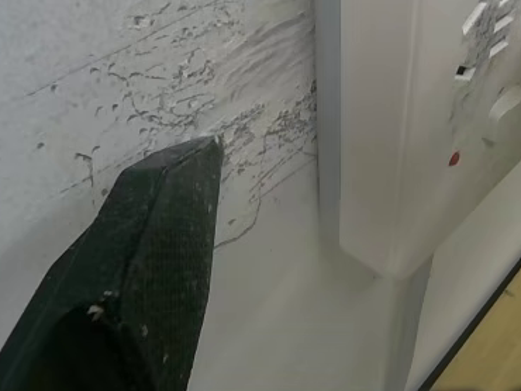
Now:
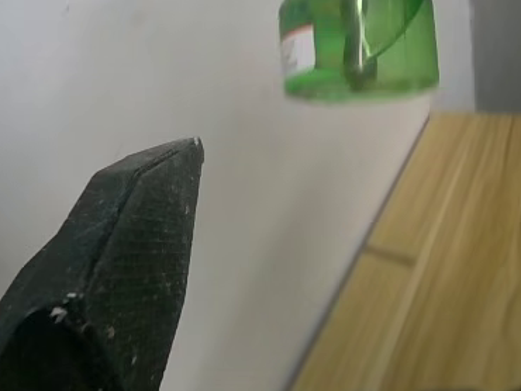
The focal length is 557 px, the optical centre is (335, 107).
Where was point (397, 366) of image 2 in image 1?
out of view
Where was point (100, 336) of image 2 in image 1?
on the gripper
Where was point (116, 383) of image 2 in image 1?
on the gripper
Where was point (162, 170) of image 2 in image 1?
on the gripper
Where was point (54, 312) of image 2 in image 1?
on the gripper
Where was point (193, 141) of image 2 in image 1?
on the gripper
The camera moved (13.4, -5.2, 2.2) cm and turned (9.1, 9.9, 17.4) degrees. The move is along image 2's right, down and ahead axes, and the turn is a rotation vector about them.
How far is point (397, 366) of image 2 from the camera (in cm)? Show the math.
In image 1: out of view, so can't triangulate
Estimated depth ≈ 36.0 cm
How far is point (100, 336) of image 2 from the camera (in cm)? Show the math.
In image 1: it moves with the camera, so can't triangulate
Estimated depth ≈ 6.2 cm
